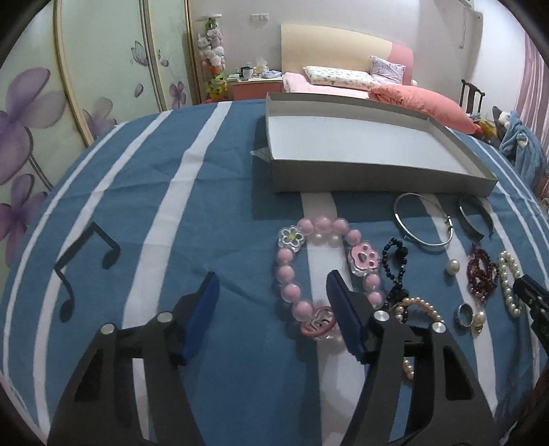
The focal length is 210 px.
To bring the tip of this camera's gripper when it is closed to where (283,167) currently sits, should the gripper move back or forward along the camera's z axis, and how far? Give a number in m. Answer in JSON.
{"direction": "forward", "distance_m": 0.031}

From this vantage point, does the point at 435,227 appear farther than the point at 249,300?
Yes

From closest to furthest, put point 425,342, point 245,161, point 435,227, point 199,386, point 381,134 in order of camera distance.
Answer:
1. point 425,342
2. point 199,386
3. point 435,227
4. point 245,161
5. point 381,134

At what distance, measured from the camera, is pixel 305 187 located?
178 millimetres

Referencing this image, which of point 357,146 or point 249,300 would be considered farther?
point 357,146

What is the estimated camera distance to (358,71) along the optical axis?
1606 millimetres

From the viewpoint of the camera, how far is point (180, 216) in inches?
6.62

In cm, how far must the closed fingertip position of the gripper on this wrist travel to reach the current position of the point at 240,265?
2.5

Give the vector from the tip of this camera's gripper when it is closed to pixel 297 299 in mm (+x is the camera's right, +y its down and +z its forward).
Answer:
(14, 9, -13)

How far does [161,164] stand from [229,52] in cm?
213.2

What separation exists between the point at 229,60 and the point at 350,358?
2.351 metres

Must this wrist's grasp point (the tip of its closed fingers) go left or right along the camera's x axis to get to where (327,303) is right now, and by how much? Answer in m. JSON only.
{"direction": "right", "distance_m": 0.033}

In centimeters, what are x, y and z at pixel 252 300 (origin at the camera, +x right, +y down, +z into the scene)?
(-1.3, 4.7, 12.4)

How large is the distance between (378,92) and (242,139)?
1436 mm

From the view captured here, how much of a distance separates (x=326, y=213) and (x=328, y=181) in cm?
2.8

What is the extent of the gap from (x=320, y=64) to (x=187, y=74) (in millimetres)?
1295

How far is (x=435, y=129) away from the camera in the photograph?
0.938 ft

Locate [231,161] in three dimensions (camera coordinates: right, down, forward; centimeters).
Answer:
(-4.6, -6.7, 21.8)

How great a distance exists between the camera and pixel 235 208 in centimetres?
17.3

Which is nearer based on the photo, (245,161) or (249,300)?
(249,300)

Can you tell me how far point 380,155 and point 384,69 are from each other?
2.198m

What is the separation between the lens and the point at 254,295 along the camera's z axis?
0.414 ft

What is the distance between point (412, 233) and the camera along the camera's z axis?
15.5 cm

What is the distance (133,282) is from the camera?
5.03 inches

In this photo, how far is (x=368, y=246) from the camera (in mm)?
137

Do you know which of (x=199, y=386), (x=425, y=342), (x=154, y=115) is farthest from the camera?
(x=154, y=115)

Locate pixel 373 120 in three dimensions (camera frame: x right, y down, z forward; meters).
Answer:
(0.170, -0.177, 0.303)
